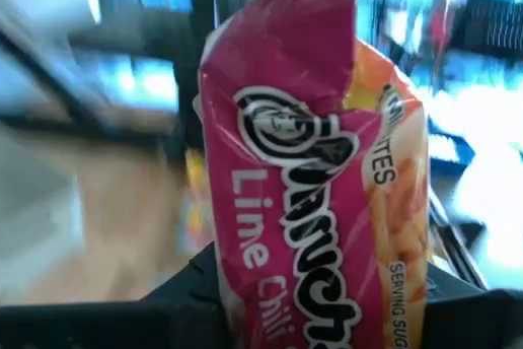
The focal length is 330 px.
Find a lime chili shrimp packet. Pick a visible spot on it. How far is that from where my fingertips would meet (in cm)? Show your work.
Where the fingertips would meet: pixel (298, 235), depth ≈ 10.9 cm
Lime chili shrimp packet: pixel (313, 116), depth ≈ 6.2 cm
Ahead = object depth - fingertip depth = 6.2 - 10.9 = -4.7 cm
Right of the fingertips ≈ -0.2 cm
Down from the fingertips ≈ -3.0 cm
Total distance = √(ahead² + right² + down²) = √((-4.7)² + (-0.2)² + (-3.0)²) = 5.6 cm
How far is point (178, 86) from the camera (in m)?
0.476
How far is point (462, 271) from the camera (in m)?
0.395
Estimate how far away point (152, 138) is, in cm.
54.8
